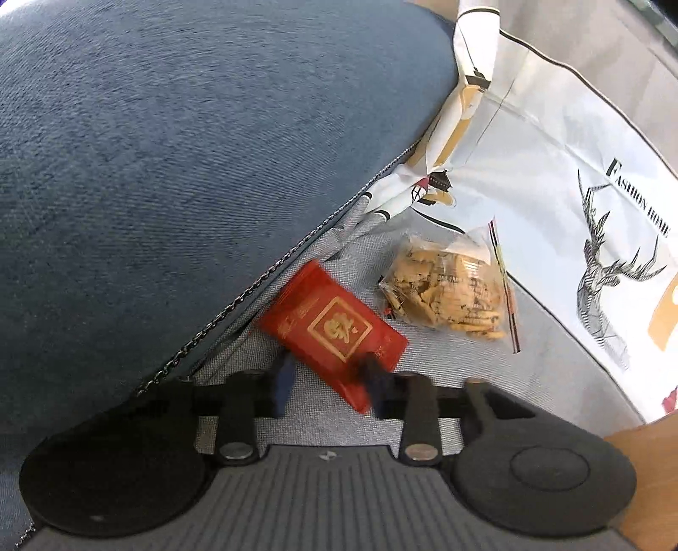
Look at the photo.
### What distance separates point <434, 123> from the camera (mm)?
249 mm

### How far does the camera sit from point <524, 159> (mm)?
297 mm

### distance camera point <245, 387>
Use mm.
94 mm

### Find the real distance, not the image one, between point <477, 139> and point <535, 50>. Use mm.
147 mm

### What's the distance from my viewpoint to point <404, 397> (mm)?
98 mm

